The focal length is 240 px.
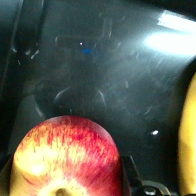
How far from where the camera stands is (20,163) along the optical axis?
135 millimetres

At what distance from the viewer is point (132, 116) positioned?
8.96 inches

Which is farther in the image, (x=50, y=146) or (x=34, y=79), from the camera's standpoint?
(x=34, y=79)

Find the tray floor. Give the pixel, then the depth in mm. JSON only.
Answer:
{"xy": [86, 61], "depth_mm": 215}

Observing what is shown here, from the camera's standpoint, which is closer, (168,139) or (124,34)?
(124,34)

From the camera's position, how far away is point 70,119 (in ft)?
0.513

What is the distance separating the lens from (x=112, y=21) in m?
0.208

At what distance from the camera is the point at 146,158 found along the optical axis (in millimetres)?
238

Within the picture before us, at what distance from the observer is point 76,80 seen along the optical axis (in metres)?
0.219

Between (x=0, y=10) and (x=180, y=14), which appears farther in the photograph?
(x=180, y=14)

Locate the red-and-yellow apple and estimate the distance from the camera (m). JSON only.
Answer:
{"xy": [64, 185], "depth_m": 0.133}

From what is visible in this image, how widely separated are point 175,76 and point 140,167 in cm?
9.3

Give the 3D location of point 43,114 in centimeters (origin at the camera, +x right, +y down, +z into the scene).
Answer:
(-5.2, 1.5, 22.6)

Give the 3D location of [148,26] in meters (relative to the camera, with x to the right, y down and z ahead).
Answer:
(0.044, -0.062, 0.209)

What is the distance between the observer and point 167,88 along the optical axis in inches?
8.75

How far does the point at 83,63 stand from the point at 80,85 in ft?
0.068

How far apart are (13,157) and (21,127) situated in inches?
3.03

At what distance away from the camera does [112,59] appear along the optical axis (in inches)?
8.48

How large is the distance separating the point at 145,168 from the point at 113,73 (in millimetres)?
97
